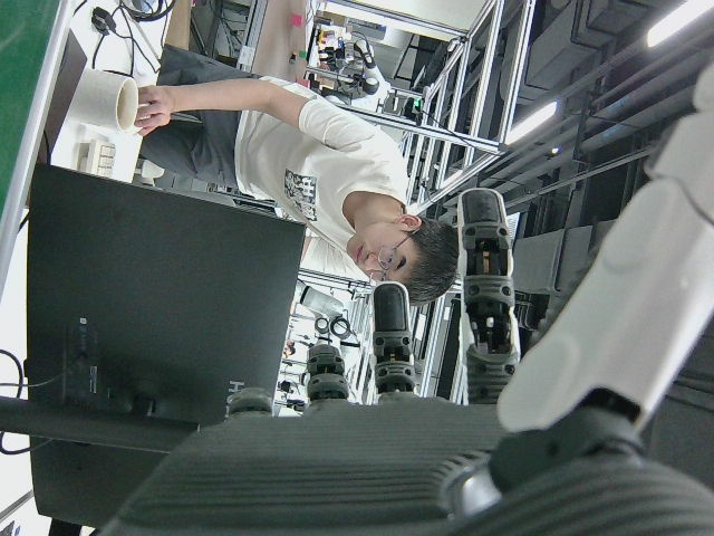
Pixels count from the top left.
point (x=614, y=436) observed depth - 2.9 inches
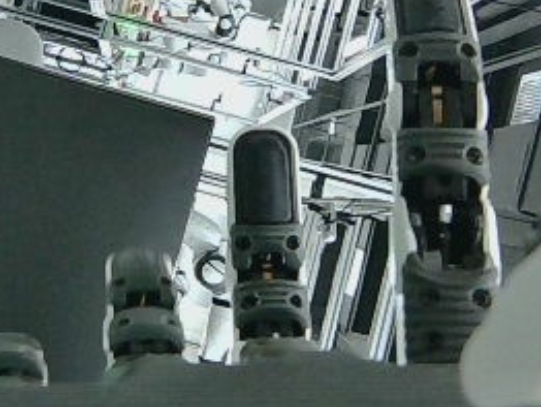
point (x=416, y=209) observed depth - 8.2 inches
